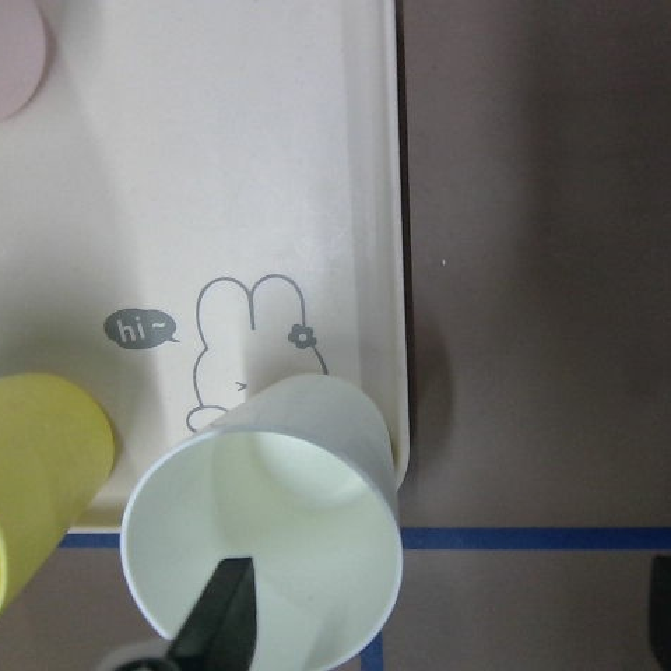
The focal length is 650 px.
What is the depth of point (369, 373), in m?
0.249
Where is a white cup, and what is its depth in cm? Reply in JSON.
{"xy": [285, 482], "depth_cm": 26.2}
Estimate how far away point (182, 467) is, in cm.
19.4
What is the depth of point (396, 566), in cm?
17.2
